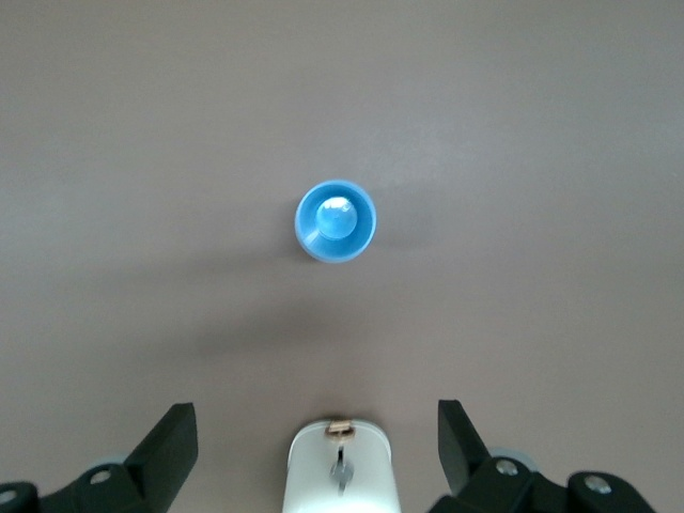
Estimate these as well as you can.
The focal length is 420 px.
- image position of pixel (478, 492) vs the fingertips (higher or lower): lower
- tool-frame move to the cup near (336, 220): right: 3 mm / up: 65 mm / forward: 370 mm
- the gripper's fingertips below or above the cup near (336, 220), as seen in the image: below
